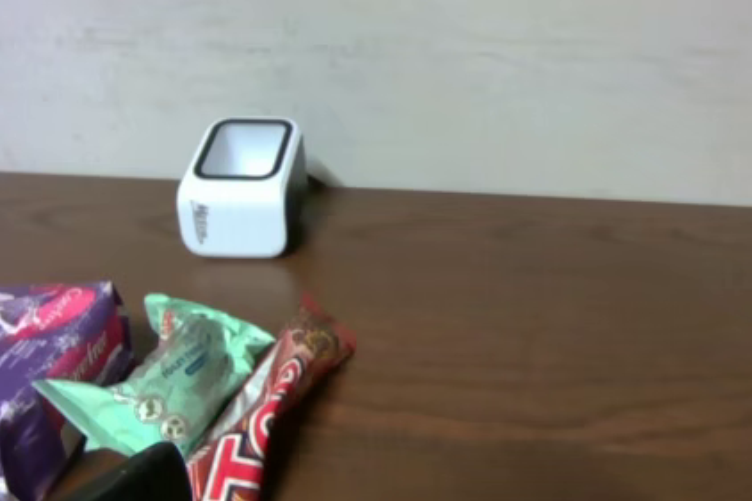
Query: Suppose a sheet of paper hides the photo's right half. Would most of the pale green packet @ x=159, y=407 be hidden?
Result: no
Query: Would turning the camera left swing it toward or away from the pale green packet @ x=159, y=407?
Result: toward
